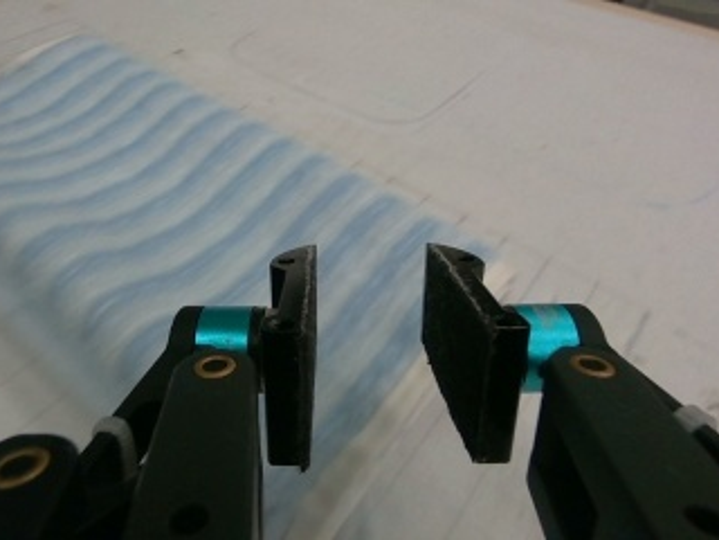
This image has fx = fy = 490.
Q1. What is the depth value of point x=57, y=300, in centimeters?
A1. 17.4cm from the camera.

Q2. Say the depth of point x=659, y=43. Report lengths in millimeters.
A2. Approximately 337mm.

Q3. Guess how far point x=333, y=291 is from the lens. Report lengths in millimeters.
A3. I'd estimate 186mm.

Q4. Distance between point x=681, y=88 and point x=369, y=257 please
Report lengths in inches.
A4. Around 9.2in, point to point.

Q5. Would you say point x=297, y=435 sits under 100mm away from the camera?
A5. Yes.

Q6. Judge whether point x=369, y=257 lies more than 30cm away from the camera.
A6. No.

